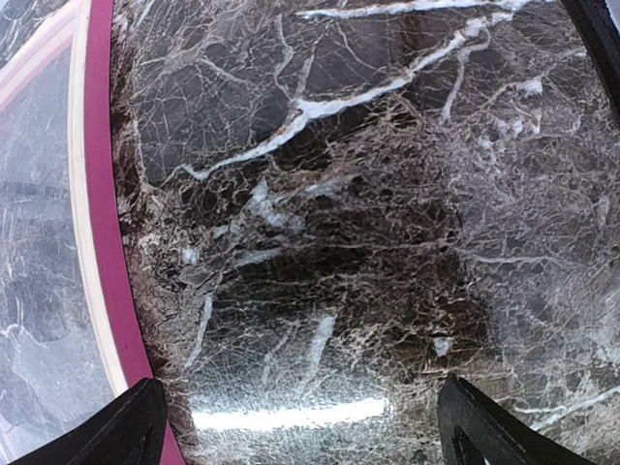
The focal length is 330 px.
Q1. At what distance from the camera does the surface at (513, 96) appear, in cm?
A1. 10.0 cm

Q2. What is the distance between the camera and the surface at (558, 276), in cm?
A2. 9.9 cm

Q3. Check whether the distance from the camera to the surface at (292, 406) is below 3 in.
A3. no

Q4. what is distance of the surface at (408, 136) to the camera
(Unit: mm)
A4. 113 mm

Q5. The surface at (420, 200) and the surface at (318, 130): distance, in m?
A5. 0.047 m

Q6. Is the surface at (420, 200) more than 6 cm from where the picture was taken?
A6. yes

